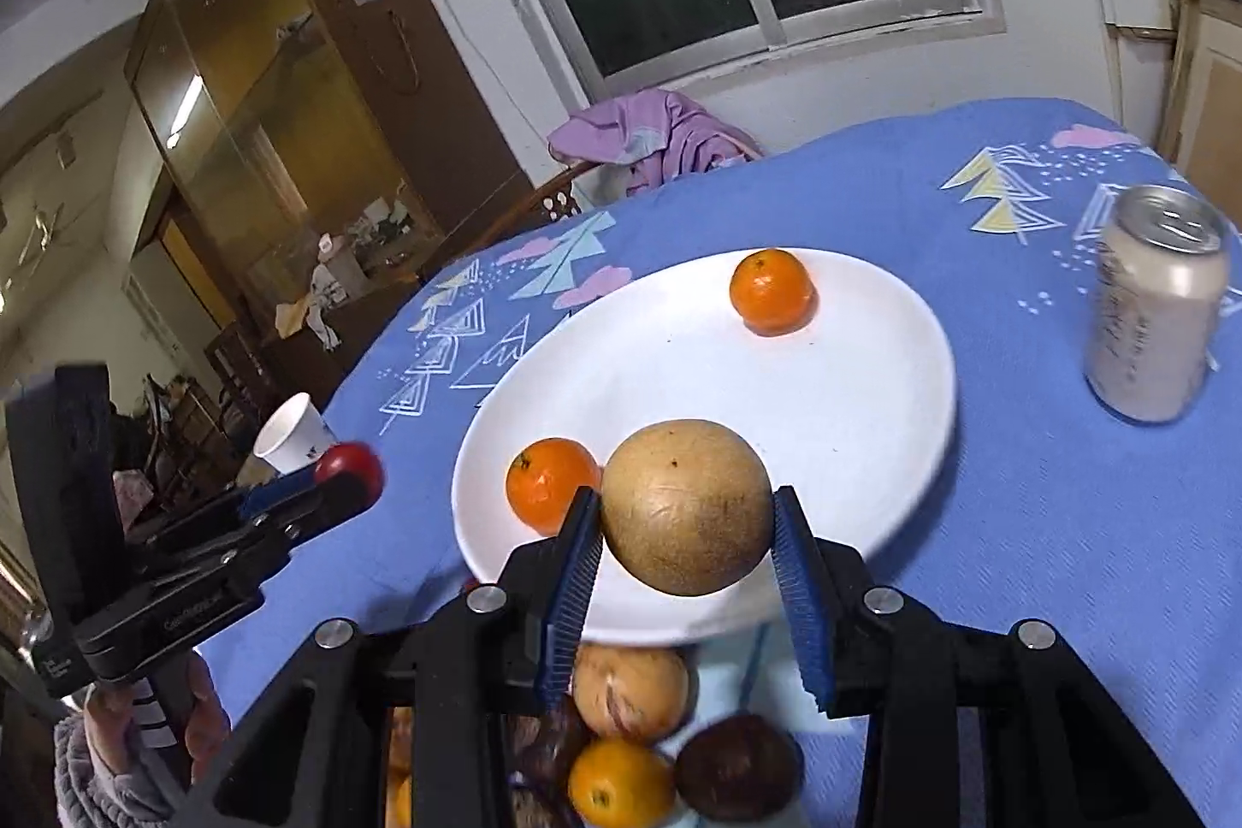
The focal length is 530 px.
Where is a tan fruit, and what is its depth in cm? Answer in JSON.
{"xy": [686, 488], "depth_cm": 11.1}
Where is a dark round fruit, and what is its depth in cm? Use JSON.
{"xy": [738, 771], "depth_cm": 13.3}
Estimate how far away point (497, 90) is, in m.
1.29
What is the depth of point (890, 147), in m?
0.44
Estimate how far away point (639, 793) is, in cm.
12.8
